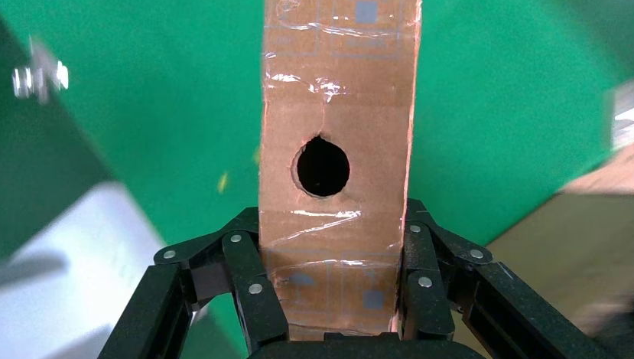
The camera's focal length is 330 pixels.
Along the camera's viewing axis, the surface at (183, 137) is 426mm out.
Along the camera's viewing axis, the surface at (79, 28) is 449mm out.
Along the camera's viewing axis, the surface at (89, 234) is 459mm out.
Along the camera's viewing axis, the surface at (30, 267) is 477mm out.
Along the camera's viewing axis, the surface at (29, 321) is 480mm out.
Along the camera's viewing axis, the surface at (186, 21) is 423mm out.
